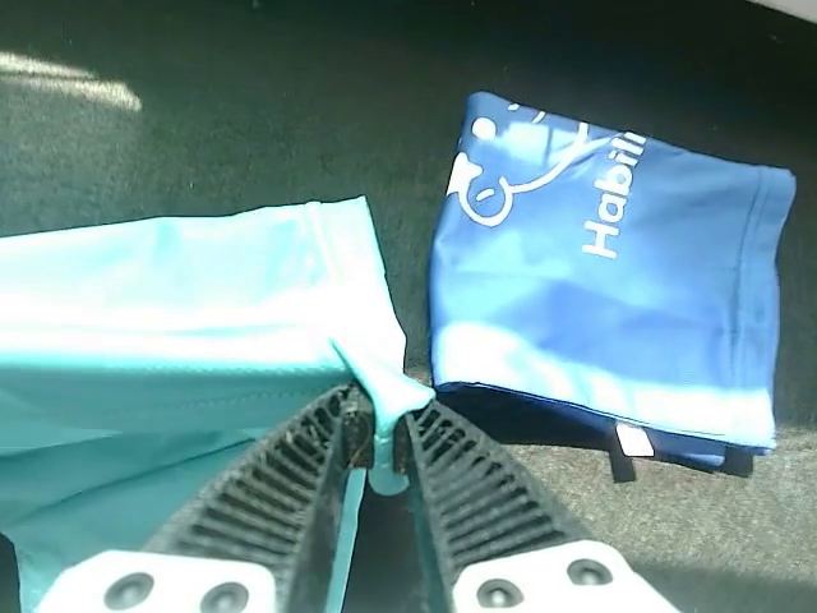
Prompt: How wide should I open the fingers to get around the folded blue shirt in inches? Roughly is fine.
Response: Around 7 inches

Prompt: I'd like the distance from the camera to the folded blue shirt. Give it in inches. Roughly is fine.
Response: Around 11 inches

